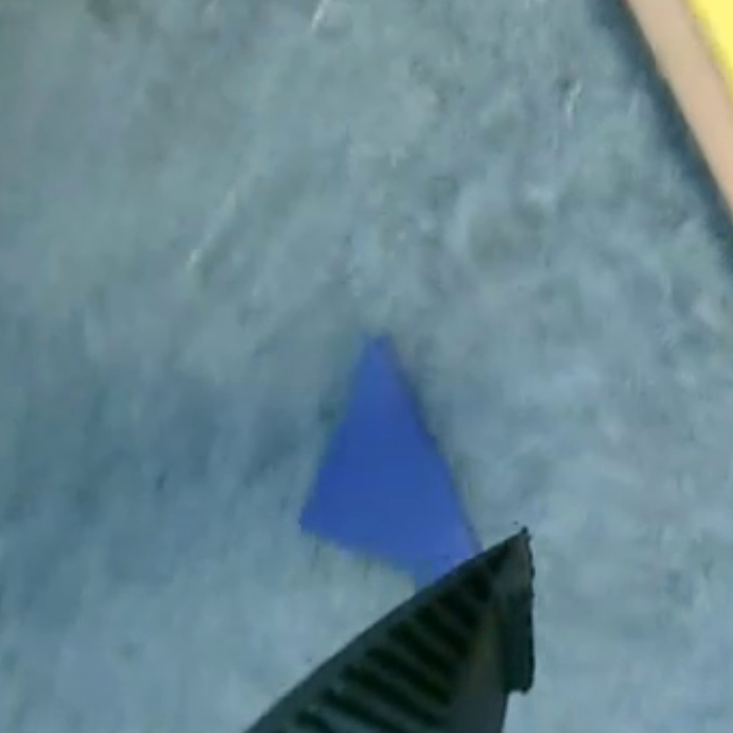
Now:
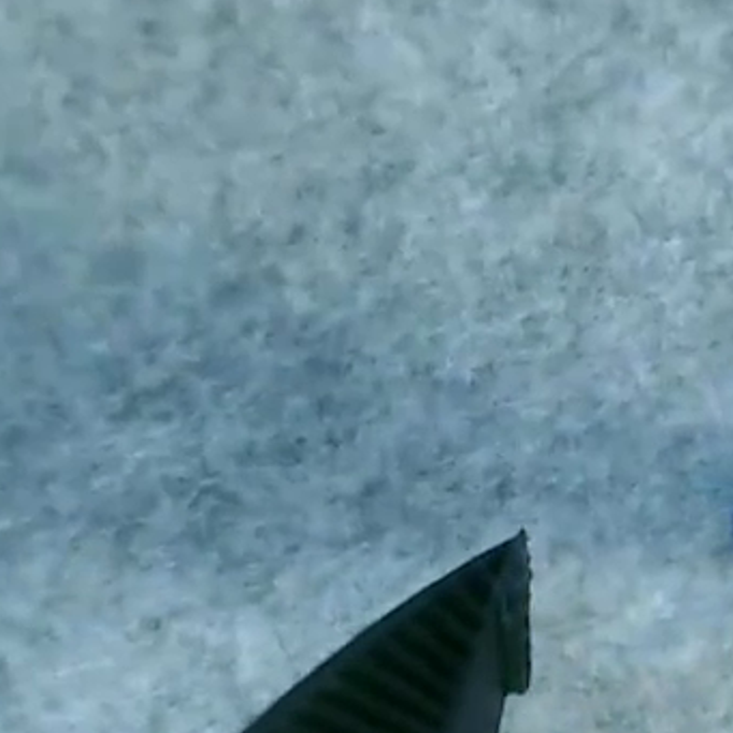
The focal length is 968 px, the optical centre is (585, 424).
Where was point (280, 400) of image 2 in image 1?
[79, 498]
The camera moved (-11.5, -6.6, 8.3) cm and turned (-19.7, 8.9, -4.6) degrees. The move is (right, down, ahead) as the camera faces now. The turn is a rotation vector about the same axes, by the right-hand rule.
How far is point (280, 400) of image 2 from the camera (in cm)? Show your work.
Match in image 1: (79, 498)
Lens distortion: small
Without the rotation = (79, 498) rotated by (19.7, -8.9, 4.6) degrees = (-151, 93)
Parallax in x = -151 - 280 = -431 px
Pixels from centre = -151 - 585 = -736 px
Depth = (focal length · move right - pixels from centre · move ahead) / parallax = (968 · (-11.5) - (-736) · 8.3) / (-431) = (-11132 - (-6108.8)) / (-431) = -5023.2 / (-431) = 11.7 cm
